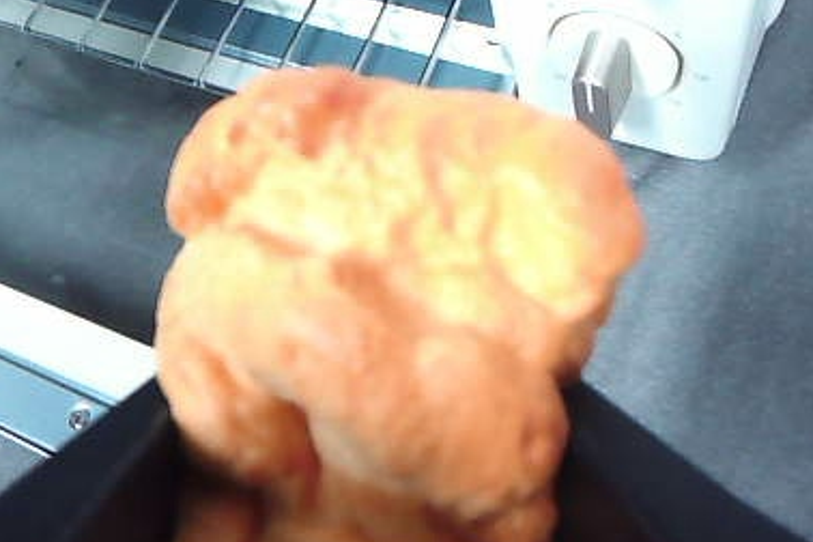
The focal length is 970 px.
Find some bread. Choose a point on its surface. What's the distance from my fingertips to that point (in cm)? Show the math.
Where the fingertips would meet: at (364, 384), depth ≈ 12.3 cm
Bread: at (390, 284), depth ≈ 9.4 cm
Forward = object depth - fingertip depth = 9.4 - 12.3 = -2.9 cm
Right of the fingertips ≈ 0.2 cm
Down from the fingertips ≈ -1.7 cm
Straight-line distance = sqrt(forward^2 + right^2 + down^2) = sqrt((-2.9)^2 + 0.2^2 + (-1.7)^2) = 3.4 cm
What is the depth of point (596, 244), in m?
0.095
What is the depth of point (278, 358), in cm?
9.1
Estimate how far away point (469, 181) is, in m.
0.098
